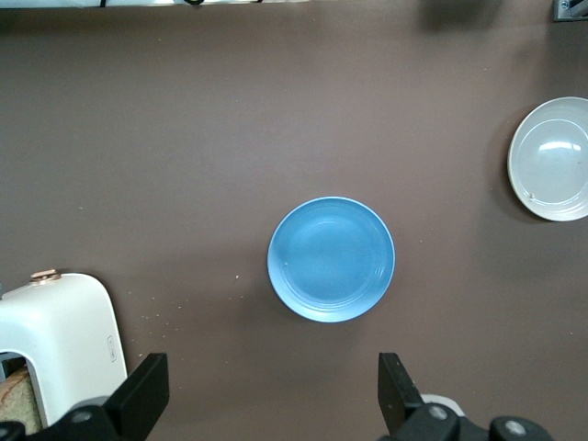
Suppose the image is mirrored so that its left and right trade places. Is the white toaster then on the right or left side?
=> right
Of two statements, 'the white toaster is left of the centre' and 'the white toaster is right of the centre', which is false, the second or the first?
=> the second
